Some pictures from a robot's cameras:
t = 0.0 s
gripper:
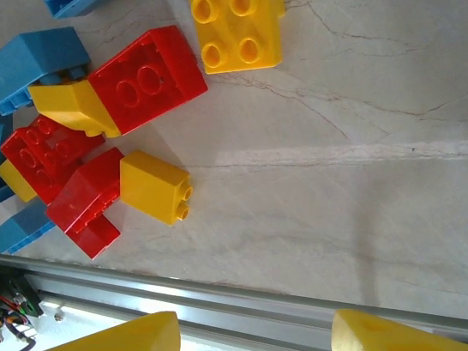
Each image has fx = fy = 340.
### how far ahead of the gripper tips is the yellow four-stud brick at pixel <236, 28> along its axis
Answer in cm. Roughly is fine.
7

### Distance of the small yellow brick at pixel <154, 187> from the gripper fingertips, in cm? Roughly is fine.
12

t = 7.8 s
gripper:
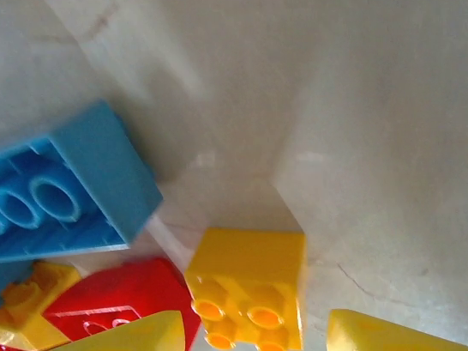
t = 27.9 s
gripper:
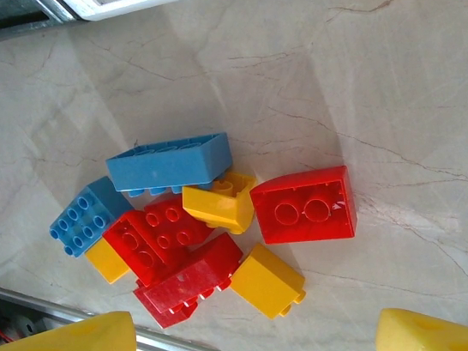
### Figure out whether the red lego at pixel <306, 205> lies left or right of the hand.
right

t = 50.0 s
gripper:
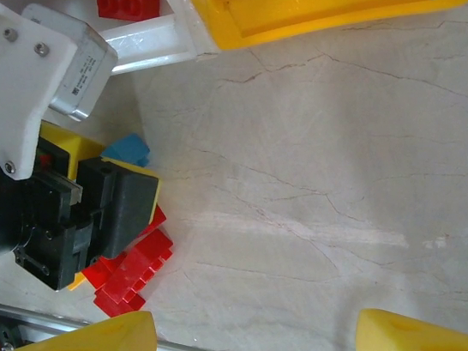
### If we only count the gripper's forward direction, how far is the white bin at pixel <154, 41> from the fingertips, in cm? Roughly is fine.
14

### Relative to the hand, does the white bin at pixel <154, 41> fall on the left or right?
left

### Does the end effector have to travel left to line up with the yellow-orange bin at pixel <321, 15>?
No.

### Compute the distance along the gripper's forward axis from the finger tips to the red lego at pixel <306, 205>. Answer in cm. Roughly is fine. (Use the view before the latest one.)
8

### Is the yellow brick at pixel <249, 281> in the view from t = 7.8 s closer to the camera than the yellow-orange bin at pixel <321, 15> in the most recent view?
Yes.

